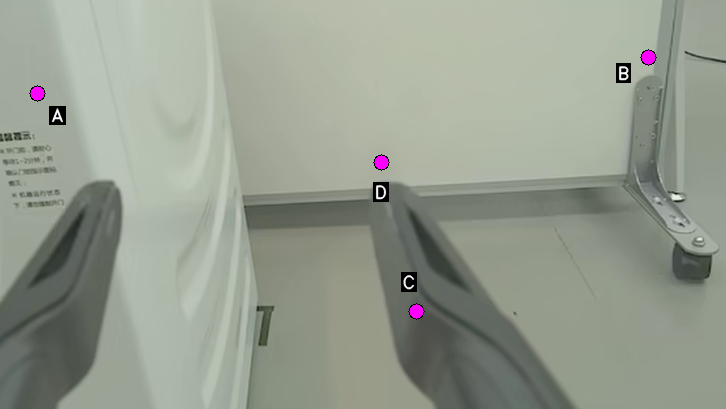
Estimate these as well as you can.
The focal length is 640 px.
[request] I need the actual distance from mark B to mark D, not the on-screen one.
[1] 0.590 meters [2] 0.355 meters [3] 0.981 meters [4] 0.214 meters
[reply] 2
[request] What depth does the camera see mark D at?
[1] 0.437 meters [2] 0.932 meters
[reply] 2
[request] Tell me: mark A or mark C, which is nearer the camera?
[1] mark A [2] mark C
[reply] 2
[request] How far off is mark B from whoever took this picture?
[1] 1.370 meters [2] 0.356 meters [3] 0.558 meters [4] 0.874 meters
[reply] 4
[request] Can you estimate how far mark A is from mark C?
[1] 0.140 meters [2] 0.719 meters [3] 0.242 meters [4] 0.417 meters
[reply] 3
